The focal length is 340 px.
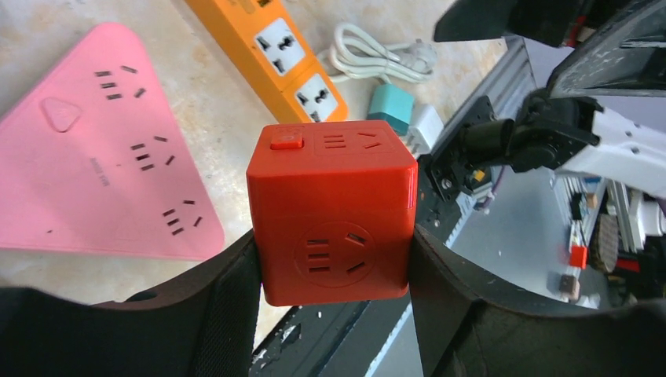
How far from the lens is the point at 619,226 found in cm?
122.3

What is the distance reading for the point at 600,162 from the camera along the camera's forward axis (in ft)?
1.211

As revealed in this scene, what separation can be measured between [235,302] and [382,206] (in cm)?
5.6

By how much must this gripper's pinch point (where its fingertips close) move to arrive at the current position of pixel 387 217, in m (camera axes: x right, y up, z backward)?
(0.017, 0.009, 0.029)

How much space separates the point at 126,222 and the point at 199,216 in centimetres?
4.3

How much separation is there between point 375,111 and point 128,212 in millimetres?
245

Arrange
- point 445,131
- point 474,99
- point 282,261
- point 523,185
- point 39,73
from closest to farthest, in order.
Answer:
point 282,261 → point 39,73 → point 445,131 → point 474,99 → point 523,185

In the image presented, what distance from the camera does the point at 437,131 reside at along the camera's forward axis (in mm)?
407

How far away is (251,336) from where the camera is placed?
11.8cm

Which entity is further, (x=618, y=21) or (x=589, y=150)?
(x=589, y=150)

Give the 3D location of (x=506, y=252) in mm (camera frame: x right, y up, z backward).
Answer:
(287, -110, -579)

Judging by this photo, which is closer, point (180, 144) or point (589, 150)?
point (180, 144)

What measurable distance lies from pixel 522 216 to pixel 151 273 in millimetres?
615

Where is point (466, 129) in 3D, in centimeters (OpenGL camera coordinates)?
(17.6, 8.2, -46.7)

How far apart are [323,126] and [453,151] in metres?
0.350

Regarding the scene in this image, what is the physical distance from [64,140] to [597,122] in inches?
18.40

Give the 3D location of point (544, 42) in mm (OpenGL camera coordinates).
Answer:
(144, 102, -234)

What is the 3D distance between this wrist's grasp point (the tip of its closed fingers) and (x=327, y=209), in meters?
0.035

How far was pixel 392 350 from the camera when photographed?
14.88 inches

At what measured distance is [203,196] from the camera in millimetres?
221

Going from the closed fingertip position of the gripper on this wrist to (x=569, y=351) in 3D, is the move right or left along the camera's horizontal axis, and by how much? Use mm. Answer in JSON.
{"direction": "right", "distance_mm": 36}

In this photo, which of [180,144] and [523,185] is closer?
[180,144]

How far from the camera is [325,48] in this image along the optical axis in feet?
1.081

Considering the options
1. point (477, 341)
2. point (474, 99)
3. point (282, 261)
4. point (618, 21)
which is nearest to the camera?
point (477, 341)

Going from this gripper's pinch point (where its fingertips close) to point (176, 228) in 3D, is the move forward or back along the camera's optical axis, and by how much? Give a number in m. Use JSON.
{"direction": "forward", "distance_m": 0.056}

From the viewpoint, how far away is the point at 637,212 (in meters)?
1.176

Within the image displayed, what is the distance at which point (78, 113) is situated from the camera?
17.0 cm
